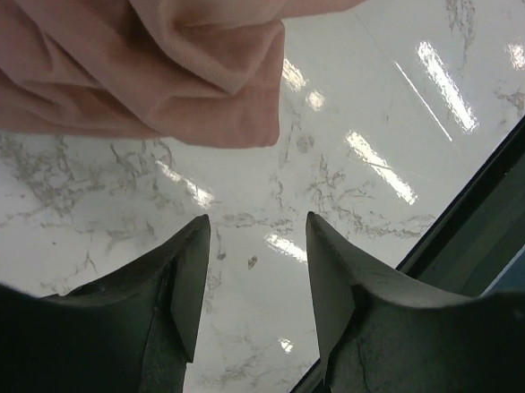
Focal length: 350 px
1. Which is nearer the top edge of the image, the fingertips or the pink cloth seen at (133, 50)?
the pink cloth seen at (133, 50)
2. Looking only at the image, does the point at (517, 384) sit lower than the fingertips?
yes
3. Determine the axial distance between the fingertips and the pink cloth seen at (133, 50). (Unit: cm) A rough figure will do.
5
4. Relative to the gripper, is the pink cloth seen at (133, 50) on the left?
yes
